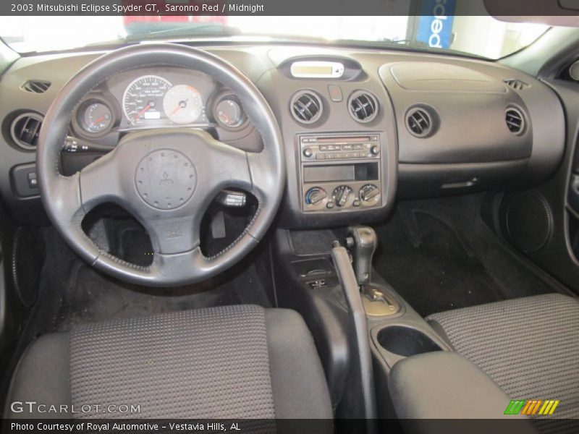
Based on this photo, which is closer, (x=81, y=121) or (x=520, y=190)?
(x=81, y=121)

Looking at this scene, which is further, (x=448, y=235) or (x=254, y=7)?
(x=448, y=235)

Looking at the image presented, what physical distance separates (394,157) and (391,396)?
0.83 meters

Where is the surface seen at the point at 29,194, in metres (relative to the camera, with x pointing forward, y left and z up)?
(1.32, 0.77, 0.07)

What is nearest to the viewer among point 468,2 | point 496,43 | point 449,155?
point 449,155

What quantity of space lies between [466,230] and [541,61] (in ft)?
2.71

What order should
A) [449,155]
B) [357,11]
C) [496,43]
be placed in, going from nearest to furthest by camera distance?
[449,155] → [357,11] → [496,43]

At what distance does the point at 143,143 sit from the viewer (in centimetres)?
106

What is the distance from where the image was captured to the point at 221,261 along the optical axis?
1.10 m

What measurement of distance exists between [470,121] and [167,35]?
1167 millimetres

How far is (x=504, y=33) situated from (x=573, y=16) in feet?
6.51

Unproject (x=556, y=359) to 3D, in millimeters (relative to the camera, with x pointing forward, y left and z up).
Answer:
(1231, -737, -395)

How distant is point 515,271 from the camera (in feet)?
6.54

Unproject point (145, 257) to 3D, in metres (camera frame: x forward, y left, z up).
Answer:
(1.96, 0.63, -0.18)

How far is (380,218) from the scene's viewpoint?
154 cm

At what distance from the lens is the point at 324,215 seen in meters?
1.45

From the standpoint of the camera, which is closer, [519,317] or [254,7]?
[519,317]

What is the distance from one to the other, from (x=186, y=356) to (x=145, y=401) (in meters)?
0.13

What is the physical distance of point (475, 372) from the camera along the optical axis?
0.83m

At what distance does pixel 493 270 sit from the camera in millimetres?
2068

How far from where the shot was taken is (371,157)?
4.72 ft

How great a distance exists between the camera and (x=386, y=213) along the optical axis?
152 cm

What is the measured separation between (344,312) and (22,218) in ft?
3.45
